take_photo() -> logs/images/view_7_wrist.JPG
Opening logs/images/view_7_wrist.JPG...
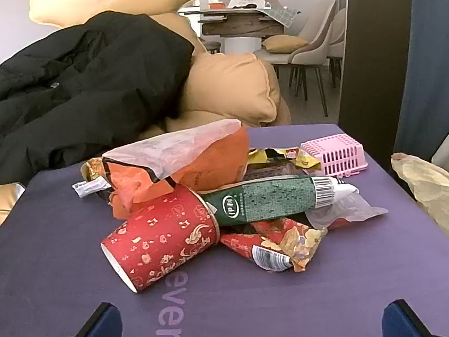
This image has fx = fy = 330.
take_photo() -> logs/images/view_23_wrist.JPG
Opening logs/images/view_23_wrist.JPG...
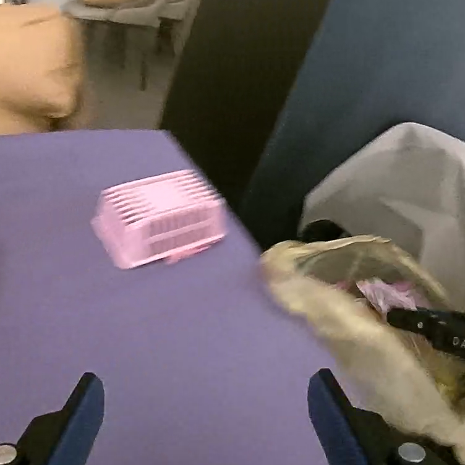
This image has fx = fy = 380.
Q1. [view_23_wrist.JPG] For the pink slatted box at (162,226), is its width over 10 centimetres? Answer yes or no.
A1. No

